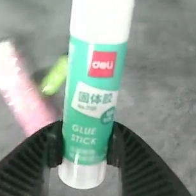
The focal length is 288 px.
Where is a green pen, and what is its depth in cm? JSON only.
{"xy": [55, 74], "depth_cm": 17.1}
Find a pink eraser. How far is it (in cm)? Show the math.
Position in the image: (17, 86)
Opposite edges: (3, 95), (30, 78)
Size in pixels = sqrt((30 - 3)^2 + (95 - 78)^2) = 32 px
Physical size: about 1.8 cm
Distance = focal length * physical size / size in pixels = 288 * 1.8 / 32 = 16.2 cm
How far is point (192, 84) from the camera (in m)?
0.179
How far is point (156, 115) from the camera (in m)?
0.186
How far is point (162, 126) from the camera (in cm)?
18.8
